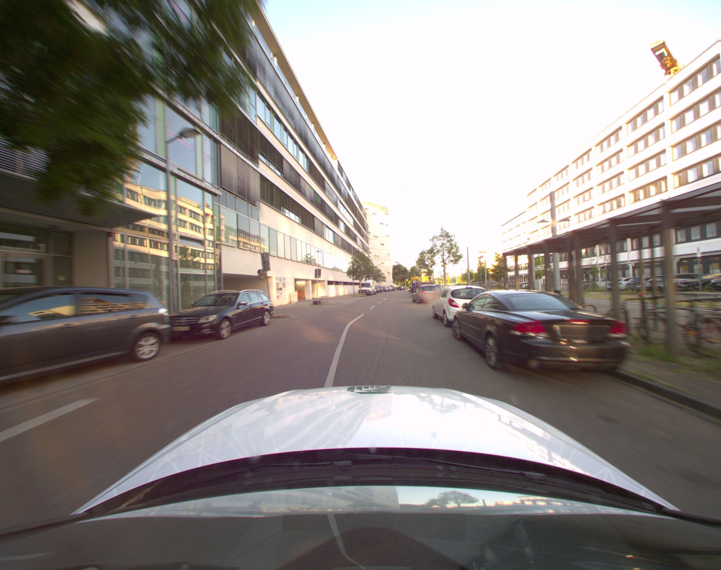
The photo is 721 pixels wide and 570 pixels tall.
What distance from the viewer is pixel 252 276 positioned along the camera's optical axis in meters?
19.5

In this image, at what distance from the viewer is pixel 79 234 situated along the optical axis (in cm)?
991

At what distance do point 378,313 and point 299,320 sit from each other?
441 centimetres

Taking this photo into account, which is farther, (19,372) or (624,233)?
(624,233)

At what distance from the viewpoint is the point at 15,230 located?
9.08 m

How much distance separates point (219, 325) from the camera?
785 cm

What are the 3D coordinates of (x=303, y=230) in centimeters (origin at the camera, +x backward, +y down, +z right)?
(-2872, -559, -656)

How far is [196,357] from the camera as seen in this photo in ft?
20.5

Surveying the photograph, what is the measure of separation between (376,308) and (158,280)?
12038mm

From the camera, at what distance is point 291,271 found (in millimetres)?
25510

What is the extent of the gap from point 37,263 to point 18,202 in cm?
510

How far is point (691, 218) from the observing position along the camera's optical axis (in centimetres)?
570

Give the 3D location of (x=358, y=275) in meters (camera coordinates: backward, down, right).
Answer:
(-39.42, -1.15, -0.98)

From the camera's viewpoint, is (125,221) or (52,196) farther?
(125,221)

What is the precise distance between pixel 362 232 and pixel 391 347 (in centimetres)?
6491

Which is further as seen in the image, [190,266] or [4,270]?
[190,266]

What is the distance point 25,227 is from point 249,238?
34.0ft

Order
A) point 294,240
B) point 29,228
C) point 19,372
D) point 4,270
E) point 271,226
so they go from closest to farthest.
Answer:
point 19,372 < point 4,270 < point 29,228 < point 271,226 < point 294,240

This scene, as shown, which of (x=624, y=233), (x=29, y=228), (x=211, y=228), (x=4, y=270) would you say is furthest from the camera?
(x=211, y=228)

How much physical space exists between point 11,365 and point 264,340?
468 centimetres

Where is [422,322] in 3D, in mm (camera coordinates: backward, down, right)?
(-11030, 1599, 2314)

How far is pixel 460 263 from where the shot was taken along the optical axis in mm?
26279

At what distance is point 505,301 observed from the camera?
16.5ft
